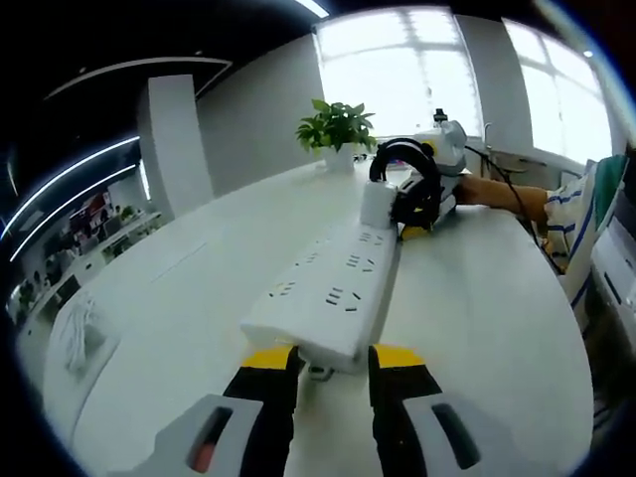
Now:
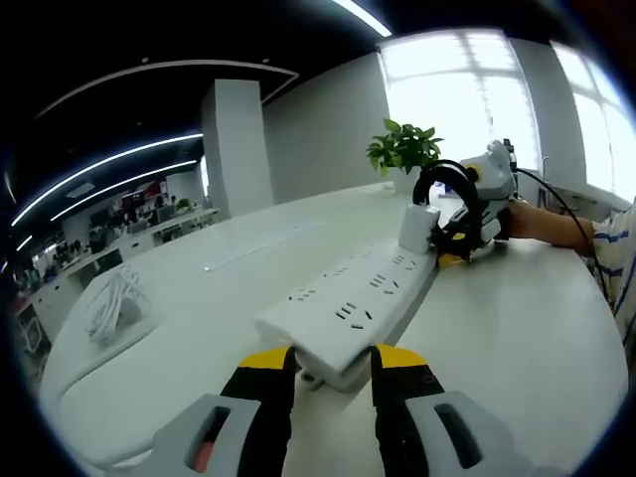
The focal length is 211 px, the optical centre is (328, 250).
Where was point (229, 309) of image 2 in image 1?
[170, 314]
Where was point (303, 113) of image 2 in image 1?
[237, 102]
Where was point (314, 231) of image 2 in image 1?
[243, 223]
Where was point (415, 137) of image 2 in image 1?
[345, 115]
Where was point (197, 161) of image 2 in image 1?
[136, 165]
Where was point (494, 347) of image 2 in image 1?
[406, 322]
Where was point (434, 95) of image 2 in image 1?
[370, 72]
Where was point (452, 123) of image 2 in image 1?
[390, 99]
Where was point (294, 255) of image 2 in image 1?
[224, 252]
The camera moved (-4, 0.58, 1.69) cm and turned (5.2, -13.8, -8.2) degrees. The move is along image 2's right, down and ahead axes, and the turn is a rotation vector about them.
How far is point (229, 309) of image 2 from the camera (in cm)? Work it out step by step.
In image 1: (170, 314)
Lens distortion: too large to triangulate
Estimated depth: about 21.0 cm
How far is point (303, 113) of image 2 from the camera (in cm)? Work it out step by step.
In image 1: (237, 102)
Lens distortion: too large to triangulate
Estimated depth: about 257.0 cm
